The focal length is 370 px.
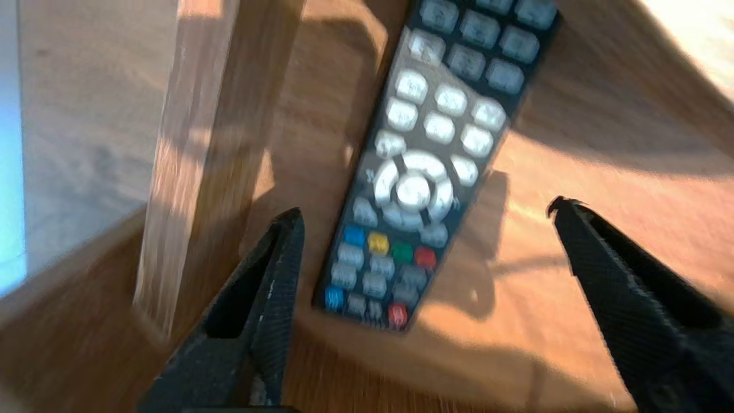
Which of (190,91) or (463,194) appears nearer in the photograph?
(190,91)

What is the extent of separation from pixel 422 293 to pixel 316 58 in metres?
0.113

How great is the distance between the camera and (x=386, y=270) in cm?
16.9

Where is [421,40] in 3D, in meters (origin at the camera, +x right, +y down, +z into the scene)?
(0.019, -0.060, 0.131)

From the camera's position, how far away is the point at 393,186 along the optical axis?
153mm

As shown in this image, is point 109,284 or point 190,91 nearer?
point 190,91

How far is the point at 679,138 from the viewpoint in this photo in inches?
5.84

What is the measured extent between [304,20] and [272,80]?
28mm

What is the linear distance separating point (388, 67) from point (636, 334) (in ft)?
0.388

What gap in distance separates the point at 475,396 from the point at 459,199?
5.08 inches

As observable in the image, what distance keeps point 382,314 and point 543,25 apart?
0.137 metres

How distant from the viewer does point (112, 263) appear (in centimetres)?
14.3

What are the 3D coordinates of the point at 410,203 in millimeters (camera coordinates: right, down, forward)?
(17, -2, 155)

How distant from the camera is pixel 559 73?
0.468 ft

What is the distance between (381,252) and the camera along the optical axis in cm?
16.5

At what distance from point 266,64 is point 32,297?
0.110m

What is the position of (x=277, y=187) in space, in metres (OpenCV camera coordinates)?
(-0.041, -0.009, 0.166)

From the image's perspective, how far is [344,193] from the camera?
166 mm

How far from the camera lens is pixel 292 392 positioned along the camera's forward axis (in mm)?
168

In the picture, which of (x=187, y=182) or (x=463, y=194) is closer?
(x=187, y=182)

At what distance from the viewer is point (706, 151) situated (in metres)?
0.149
